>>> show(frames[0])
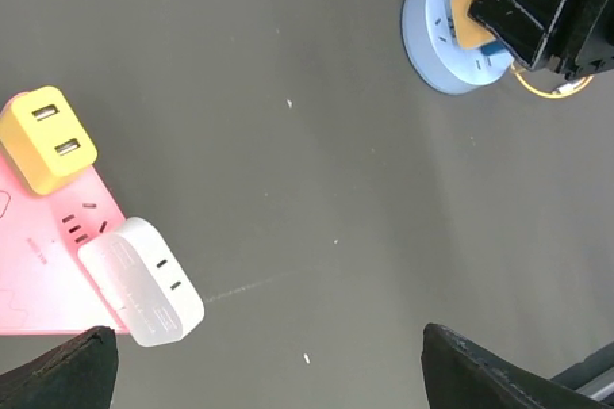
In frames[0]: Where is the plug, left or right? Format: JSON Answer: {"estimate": "left"}
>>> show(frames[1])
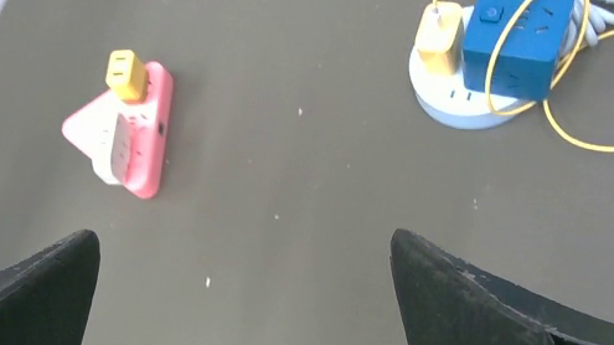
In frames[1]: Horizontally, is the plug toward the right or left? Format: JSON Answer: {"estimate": "right"}
